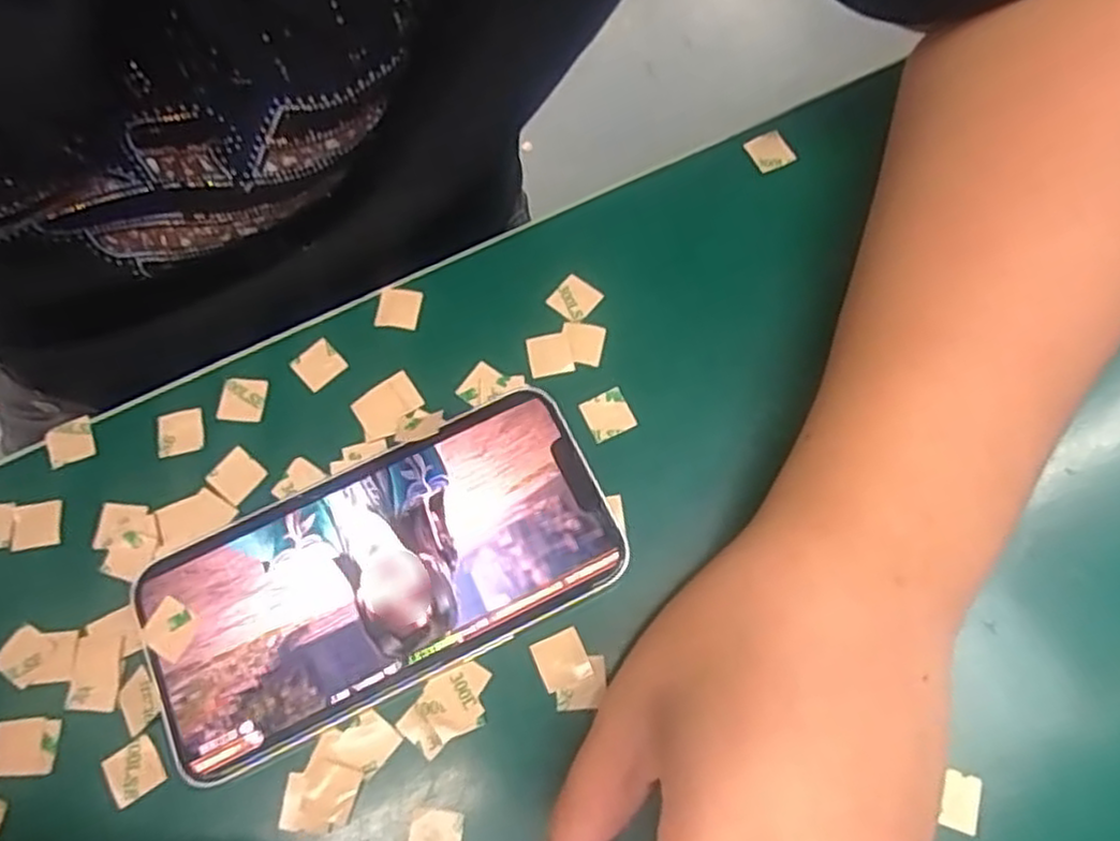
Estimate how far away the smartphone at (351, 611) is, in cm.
23.6
